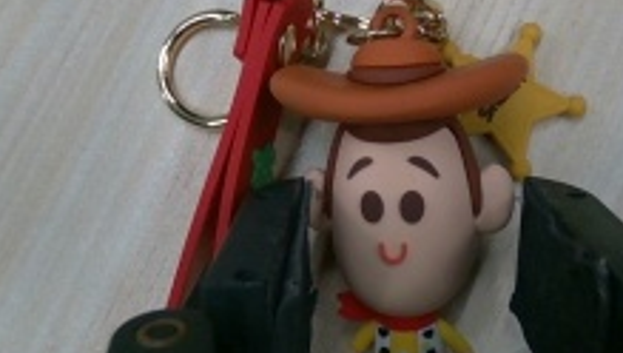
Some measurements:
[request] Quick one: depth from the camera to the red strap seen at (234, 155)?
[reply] Roughly 3.6 inches.
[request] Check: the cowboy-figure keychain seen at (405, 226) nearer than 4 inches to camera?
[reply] Yes.
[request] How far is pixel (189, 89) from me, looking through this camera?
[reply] Roughly 4.9 inches.
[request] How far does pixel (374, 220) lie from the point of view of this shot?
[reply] Roughly 3.2 inches.
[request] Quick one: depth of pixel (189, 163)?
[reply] Roughly 4.9 inches.
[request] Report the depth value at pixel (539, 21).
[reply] Roughly 4.6 inches.
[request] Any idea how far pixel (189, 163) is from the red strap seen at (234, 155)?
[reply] Roughly 1.4 inches.
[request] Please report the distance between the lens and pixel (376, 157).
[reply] Roughly 3.2 inches.
